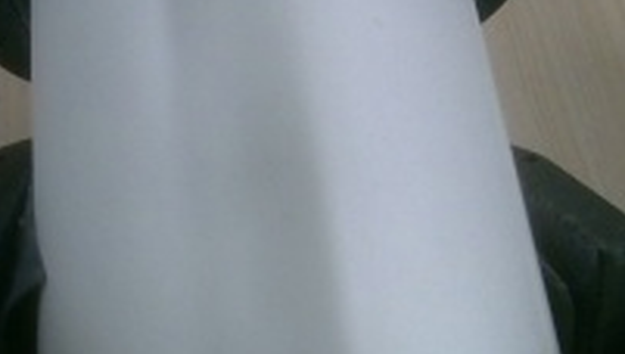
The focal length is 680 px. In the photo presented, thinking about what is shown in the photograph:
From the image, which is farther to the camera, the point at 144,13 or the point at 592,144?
the point at 592,144

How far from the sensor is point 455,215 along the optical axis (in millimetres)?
64

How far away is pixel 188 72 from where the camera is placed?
0.060 metres

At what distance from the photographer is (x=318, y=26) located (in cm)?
6.2

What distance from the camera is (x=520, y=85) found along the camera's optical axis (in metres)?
0.187

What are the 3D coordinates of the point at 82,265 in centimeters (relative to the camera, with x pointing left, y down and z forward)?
(2.1, 0.8, 5.9)

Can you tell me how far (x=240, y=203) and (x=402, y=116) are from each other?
0.017 m

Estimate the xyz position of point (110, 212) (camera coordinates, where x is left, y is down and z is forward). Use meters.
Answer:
(0.018, 0.003, 0.059)

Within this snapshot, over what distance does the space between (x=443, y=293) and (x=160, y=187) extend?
0.026 metres

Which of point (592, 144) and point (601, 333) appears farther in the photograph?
point (592, 144)

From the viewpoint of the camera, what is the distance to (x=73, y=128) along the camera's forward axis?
6.3 centimetres

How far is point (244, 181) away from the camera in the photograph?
5.8cm

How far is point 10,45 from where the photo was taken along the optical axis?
0.298 feet

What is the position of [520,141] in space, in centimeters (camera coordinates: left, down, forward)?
(-5.1, -0.9, 18.2)

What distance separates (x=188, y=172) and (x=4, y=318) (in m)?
0.023

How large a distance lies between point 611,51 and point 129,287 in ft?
0.567

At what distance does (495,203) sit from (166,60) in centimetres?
3.4

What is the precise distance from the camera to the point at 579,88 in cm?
19.0

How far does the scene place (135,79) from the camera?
0.061m

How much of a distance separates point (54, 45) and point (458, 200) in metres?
0.043
